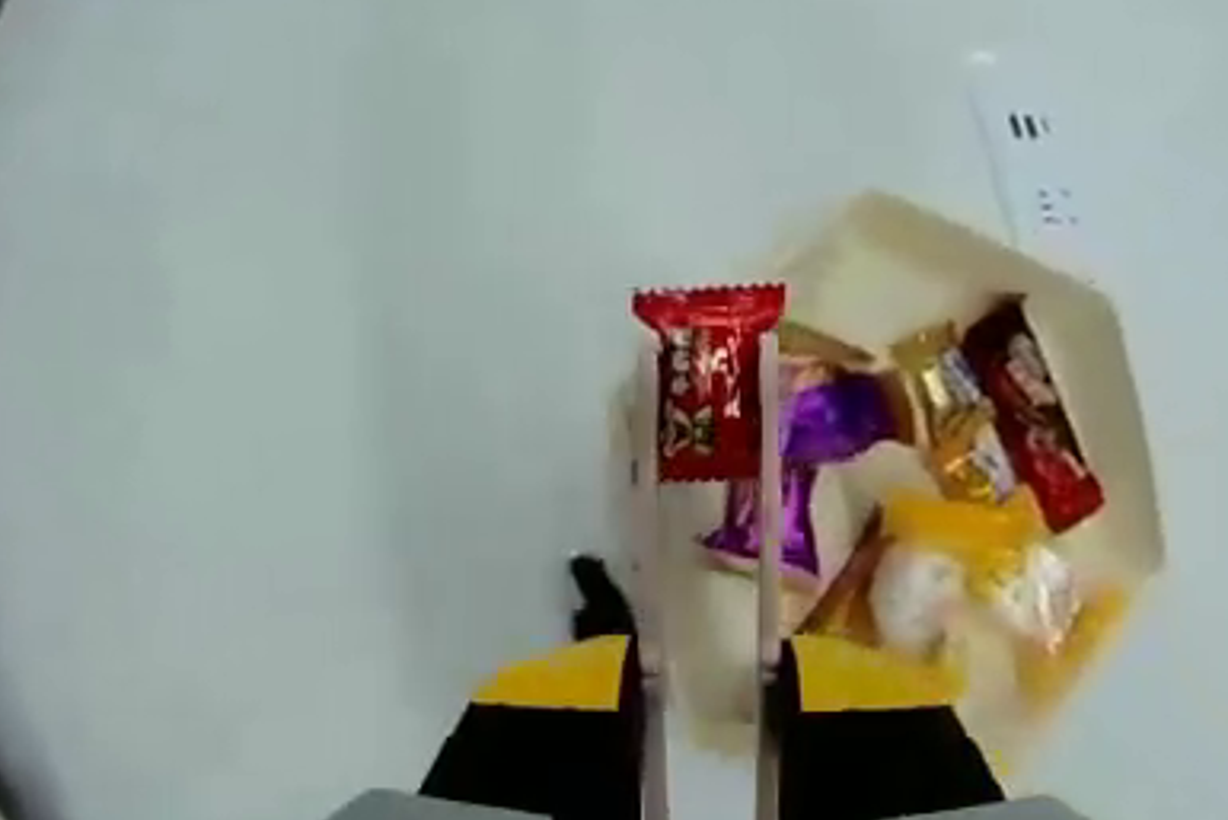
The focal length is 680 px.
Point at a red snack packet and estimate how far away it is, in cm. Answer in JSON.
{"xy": [706, 327], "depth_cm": 12.7}
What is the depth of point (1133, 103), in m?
0.312
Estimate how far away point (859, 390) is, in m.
0.189
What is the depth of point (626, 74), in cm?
25.7
